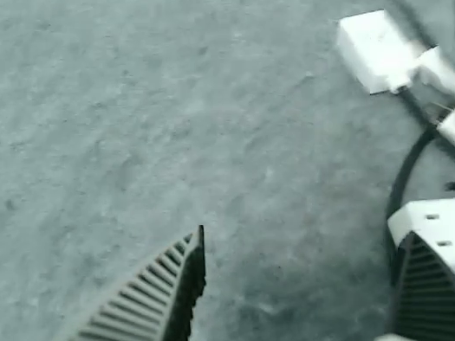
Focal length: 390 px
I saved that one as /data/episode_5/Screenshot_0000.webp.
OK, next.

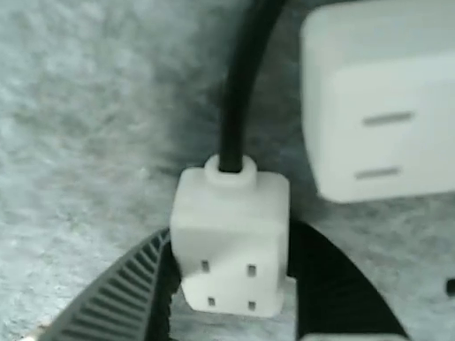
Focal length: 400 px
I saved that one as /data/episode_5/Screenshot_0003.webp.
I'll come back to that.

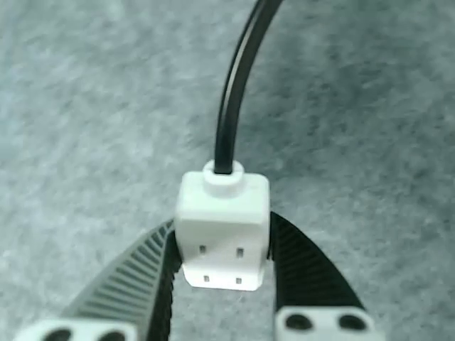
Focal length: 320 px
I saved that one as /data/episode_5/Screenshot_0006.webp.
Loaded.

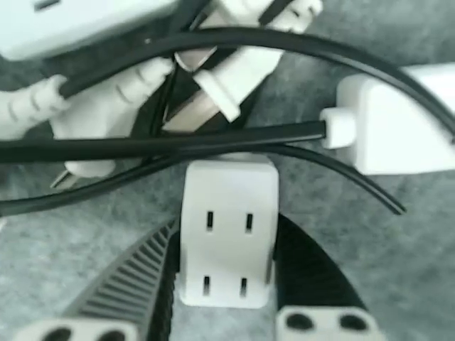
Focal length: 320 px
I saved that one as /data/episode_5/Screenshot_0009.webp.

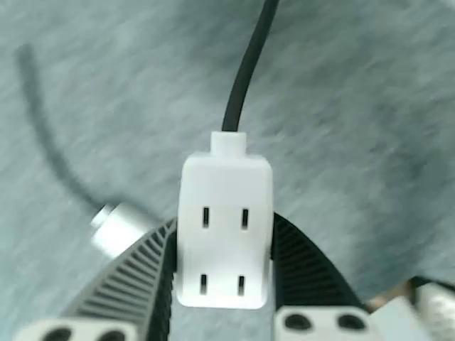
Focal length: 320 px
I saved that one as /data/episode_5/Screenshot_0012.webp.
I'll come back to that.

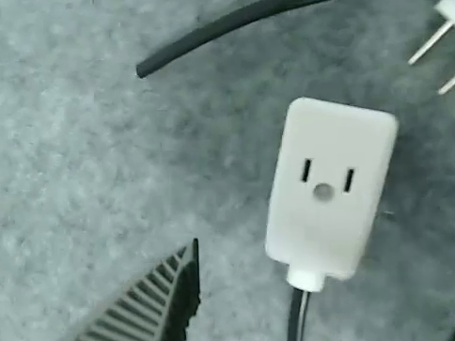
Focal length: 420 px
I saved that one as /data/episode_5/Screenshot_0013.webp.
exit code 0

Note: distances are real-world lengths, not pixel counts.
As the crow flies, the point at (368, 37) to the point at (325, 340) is 4 inches.
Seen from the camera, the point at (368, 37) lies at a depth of 5 inches.
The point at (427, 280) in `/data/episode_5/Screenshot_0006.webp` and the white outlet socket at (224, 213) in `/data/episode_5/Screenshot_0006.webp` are 5 inches apart.
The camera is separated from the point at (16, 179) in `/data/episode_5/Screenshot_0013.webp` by 7 inches.
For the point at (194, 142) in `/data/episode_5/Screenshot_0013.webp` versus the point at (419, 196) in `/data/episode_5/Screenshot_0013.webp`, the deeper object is the point at (194, 142) in `/data/episode_5/Screenshot_0013.webp`.
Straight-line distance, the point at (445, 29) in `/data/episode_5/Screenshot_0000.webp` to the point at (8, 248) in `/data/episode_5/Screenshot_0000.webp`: 11 inches.
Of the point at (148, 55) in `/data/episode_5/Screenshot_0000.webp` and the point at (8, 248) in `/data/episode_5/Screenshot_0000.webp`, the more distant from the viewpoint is the point at (148, 55) in `/data/episode_5/Screenshot_0000.webp`.
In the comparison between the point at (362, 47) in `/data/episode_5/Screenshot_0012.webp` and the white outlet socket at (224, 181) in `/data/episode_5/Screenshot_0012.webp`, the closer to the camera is the white outlet socket at (224, 181) in `/data/episode_5/Screenshot_0012.webp`.
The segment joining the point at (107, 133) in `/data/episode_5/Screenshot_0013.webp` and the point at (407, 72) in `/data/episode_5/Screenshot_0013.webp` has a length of 4 inches.
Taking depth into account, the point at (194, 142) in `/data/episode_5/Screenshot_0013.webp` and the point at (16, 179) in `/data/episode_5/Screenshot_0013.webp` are 3 inches apart.
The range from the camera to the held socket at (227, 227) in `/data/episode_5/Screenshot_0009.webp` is 4 inches.
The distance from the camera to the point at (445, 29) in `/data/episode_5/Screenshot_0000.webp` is 10 inches.
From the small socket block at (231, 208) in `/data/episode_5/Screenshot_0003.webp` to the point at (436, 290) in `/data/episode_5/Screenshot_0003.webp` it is 4 inches.
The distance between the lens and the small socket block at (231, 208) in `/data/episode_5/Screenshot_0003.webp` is 4 inches.
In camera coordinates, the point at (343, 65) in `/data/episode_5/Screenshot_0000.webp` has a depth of 9 inches.
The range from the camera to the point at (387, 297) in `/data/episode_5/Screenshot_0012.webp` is 9 inches.
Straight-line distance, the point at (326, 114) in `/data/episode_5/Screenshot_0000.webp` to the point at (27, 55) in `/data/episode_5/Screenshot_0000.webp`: 7 inches.
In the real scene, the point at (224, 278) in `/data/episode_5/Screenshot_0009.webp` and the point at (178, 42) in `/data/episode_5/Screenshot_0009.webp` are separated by 3 inches, point to point.
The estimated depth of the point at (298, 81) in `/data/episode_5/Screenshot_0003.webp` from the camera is 3 inches.
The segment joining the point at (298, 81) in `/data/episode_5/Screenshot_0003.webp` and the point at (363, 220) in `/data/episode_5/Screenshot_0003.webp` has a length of 2 inches.
